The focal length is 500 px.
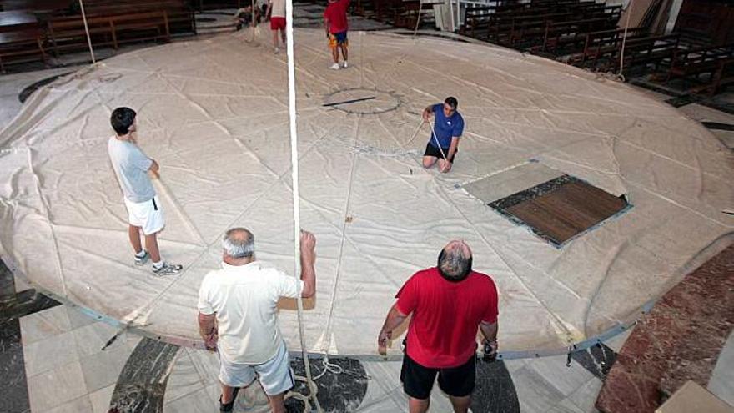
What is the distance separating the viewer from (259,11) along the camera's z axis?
1222 centimetres

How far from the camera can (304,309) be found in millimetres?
3801

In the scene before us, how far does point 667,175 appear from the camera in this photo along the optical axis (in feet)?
19.0

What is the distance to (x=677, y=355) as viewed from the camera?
3037 millimetres

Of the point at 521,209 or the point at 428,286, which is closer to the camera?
the point at 428,286

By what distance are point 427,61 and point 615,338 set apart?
7.08m

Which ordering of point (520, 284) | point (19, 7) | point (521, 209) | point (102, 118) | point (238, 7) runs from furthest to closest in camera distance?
1. point (238, 7)
2. point (19, 7)
3. point (102, 118)
4. point (521, 209)
5. point (520, 284)

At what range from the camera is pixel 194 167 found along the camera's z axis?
5.67 m

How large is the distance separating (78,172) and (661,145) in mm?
7143

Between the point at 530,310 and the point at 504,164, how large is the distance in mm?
2469

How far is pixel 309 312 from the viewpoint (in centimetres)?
378

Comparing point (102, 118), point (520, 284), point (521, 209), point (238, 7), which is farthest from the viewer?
point (238, 7)

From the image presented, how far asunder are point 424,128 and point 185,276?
3899 mm

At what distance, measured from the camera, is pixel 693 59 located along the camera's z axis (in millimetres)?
9312

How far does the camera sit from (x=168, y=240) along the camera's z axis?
4488 mm

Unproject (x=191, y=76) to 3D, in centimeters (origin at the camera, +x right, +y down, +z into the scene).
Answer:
(-298, -221, 841)

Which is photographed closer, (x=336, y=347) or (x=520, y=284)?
(x=336, y=347)

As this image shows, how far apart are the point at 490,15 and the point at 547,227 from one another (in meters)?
8.68

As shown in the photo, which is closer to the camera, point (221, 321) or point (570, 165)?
point (221, 321)

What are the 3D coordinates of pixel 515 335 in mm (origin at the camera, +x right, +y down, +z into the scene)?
(1085, 947, 3637)

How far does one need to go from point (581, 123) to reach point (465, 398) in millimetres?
5520

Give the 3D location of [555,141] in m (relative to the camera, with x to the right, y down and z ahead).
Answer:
(2.49, -0.86, 6.54)

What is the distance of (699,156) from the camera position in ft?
20.5
